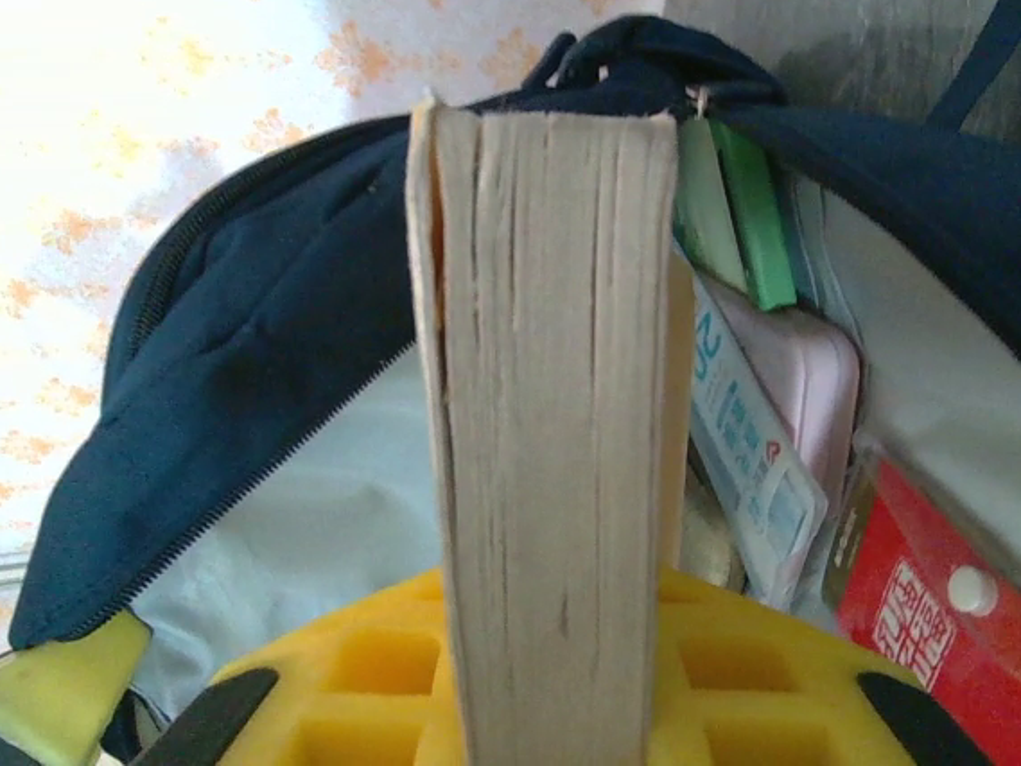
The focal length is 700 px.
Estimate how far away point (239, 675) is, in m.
0.063
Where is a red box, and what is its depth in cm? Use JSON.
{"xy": [953, 623], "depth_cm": 21.1}
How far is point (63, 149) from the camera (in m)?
0.525
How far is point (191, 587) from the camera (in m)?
0.208
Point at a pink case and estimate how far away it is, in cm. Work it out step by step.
Position in the image: (801, 390)
Opposite edges: (774, 402), (858, 357)
Size in the image = sqrt((858 - 774)^2 + (402 - 357)^2) = 95 px
Physical size: about 3.8 cm
Distance = focal length * physical size / size in the image = 700 * 3.8 / 95 = 28.0 cm
